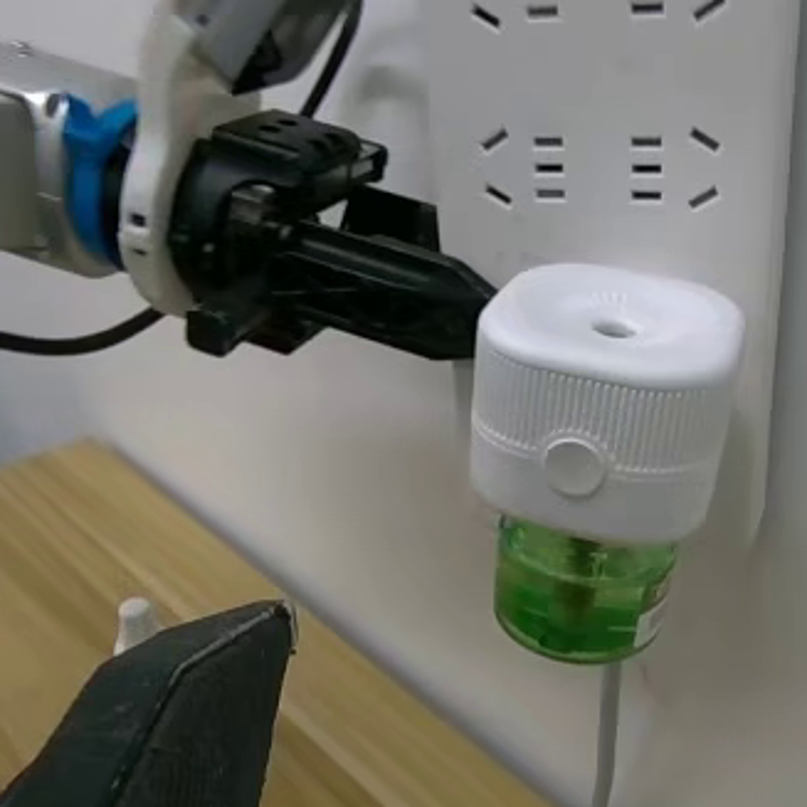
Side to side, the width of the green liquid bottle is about 4.1cm.
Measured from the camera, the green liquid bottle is 22.6cm away.
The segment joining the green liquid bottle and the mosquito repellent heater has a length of 4.9cm.
